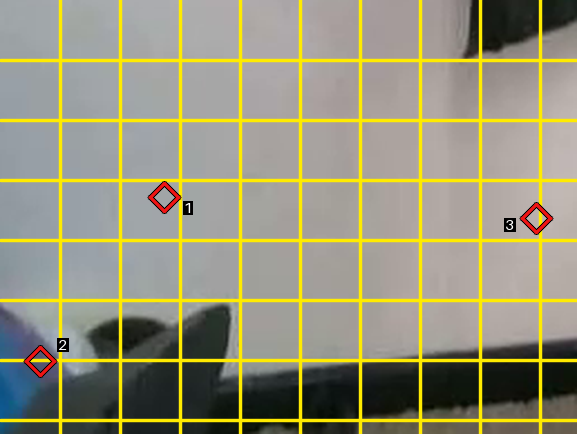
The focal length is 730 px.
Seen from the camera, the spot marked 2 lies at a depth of 470mm.
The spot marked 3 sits 542mm from the camera.
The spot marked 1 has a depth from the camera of 540mm.
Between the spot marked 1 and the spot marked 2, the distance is 119mm.
